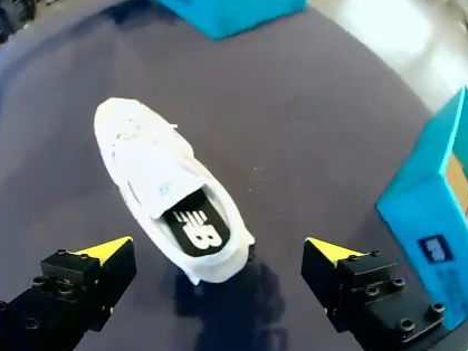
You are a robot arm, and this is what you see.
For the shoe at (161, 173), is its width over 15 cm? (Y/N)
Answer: N
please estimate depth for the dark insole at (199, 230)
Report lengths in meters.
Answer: Looks like 0.252 m.
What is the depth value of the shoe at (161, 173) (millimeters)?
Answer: Close to 224 mm.
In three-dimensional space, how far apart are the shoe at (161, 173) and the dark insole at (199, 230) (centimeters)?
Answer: Around 7.9 cm, point to point.
